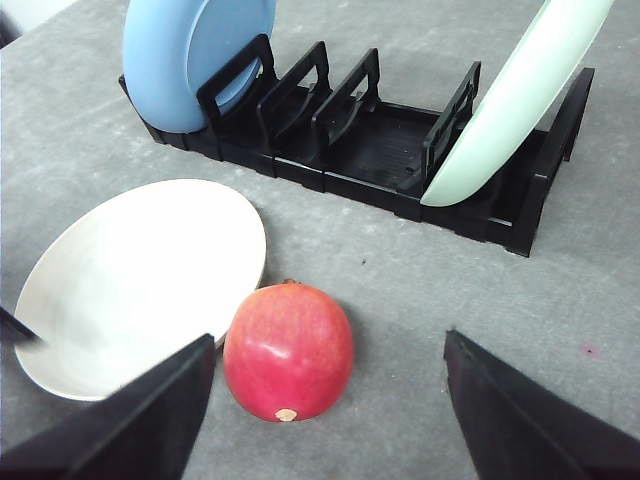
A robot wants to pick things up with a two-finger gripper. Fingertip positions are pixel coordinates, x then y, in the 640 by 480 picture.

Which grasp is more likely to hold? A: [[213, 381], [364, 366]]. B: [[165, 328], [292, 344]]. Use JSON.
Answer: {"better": "A", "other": "finger_hits_object"}

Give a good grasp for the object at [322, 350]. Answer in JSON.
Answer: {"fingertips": [[220, 351], [360, 370]]}

